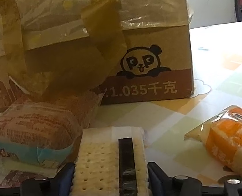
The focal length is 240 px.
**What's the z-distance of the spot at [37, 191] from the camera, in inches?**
Around 3.1 in.

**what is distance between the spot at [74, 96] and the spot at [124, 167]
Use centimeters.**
Somewhere around 12.2 cm.

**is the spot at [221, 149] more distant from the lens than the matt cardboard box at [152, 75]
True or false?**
false

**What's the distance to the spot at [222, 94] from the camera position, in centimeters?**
About 24.8 cm.

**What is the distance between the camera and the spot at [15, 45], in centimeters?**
Estimated at 24.5 cm.

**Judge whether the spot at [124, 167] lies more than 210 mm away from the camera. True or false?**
false

